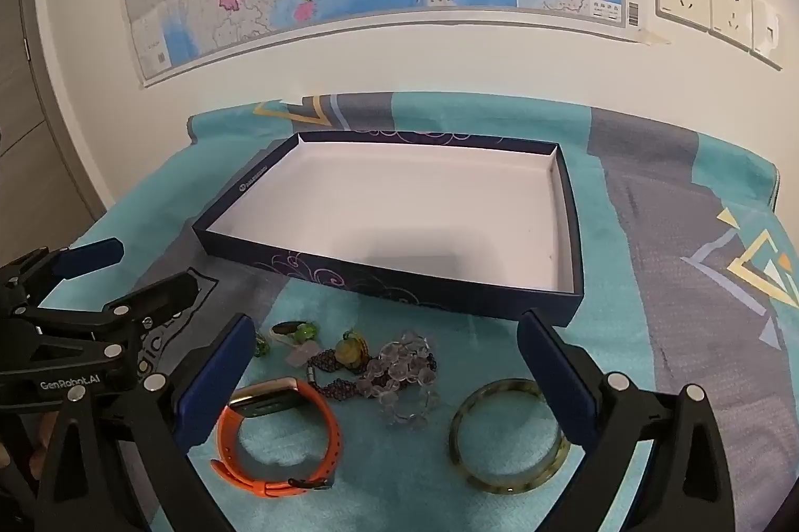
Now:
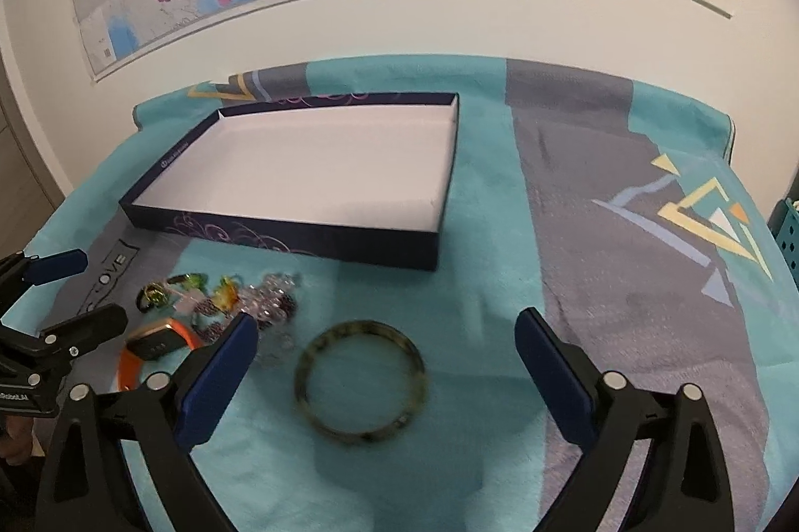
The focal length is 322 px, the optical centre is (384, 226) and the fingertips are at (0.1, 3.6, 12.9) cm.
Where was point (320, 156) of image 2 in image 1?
[427, 198]
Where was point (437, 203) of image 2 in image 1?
[557, 259]
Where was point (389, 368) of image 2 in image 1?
[536, 421]
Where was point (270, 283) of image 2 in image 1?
[409, 341]
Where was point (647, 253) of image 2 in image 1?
[720, 305]
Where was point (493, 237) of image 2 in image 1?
[606, 292]
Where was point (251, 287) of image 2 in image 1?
[389, 345]
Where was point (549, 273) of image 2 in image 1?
[654, 326]
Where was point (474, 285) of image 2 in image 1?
[596, 339]
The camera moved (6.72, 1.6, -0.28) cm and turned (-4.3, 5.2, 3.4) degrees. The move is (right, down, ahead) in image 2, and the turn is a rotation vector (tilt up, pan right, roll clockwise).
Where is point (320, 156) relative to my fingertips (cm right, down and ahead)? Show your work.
Match in image 1: (427, 198)
Lens distortion: small
Without the rotation = (427, 198) rotated by (4.3, -5.2, -3.4) degrees = (395, 172)
Disparity in x = 395 − 320 = 75 px
Pixels from centre = 395 − 384 = 11 px
Depth = (focal length × move right − pixels from centre × move ahead) / disparity = (322 × 6.72 − 11 × (-0.28)) / 75 = (2163.84 − (-3.08)) / 75 = 2166.92 / 75 = 28.9 cm
Right of the camera ≈ -5.9 cm
Down from the camera ≈ -6.4 cm
Offset = (right, down, depth) − fingertips = (-5.9, -6.4, 28.9) − (0.1, 3.6, 12.9) = (-6.0, -10.0, 16.0) cm
Between the fingers? no
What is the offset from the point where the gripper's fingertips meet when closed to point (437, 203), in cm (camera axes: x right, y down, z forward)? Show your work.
Match in image 1: (557, 259)
Lens distortion: too large to triangulate
Depth by eye ≈ 22.0 cm
Right of the camera = (x − centre x) × depth / focal length = (437 − 384) × 22.0 / 322 = 3.6 cm
Down from the camera = (y − centre y) × depth / focal length = (203 − 226) × 22.0 / 322 = -1.6 cm
Offset = (right, down, depth) − fingertips = (3.6, -1.6, 22.0) − (0.1, 3.6, 12.9) = (3.5, -5.2, 9.1) cm
Between the fingers? no
